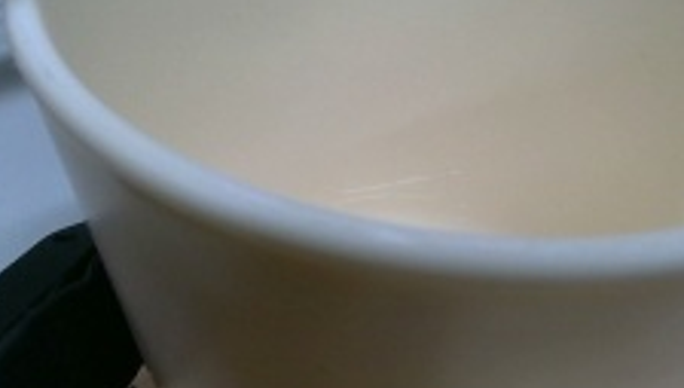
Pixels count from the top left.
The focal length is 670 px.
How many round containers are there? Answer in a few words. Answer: One round container
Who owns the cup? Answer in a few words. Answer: Can't tell from the photo
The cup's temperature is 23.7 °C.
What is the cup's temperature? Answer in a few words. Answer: 23.7 °C
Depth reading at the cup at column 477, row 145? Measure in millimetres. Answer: 123
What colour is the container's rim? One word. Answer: White
